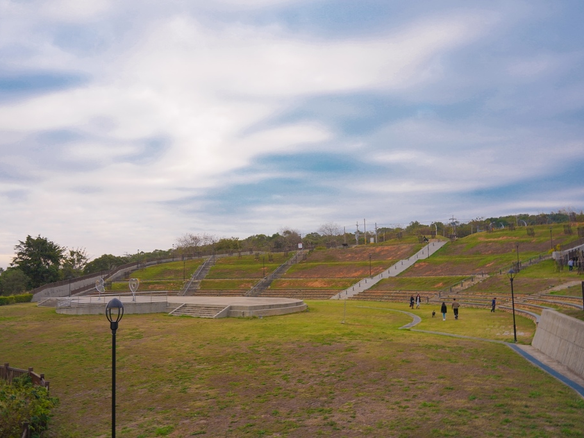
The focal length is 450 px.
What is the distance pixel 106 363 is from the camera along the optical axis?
20.1 meters

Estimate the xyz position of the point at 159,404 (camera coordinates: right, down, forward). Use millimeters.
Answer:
(-4254, 5960, 14214)

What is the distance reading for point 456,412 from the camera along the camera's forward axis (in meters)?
12.2

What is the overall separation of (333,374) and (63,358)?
13423 millimetres

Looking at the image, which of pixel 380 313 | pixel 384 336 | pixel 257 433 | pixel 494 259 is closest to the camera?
pixel 257 433

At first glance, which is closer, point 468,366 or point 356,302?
point 468,366

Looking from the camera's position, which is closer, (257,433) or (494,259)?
(257,433)

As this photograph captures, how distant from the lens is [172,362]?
64.8 ft

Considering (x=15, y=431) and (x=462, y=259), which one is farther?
(x=462, y=259)

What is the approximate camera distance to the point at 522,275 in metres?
46.5

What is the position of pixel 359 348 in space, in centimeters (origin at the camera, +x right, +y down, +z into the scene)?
(313, 599, 2077)

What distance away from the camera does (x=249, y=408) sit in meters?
13.4

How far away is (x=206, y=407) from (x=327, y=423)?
159 inches

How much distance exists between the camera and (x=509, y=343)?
2272 centimetres

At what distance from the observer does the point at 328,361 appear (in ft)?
61.1

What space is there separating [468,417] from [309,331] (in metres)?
14.7

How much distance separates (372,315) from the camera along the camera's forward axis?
1434 inches

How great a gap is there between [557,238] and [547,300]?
39.8m

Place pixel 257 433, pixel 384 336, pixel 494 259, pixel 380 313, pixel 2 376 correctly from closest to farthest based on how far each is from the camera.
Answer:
pixel 257 433
pixel 2 376
pixel 384 336
pixel 380 313
pixel 494 259

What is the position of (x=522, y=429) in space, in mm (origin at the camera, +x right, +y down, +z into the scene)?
(5480, 5003, 10806)

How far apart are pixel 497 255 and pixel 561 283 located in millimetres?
26943

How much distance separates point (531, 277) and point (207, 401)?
39.4 metres

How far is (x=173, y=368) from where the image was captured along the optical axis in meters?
18.7
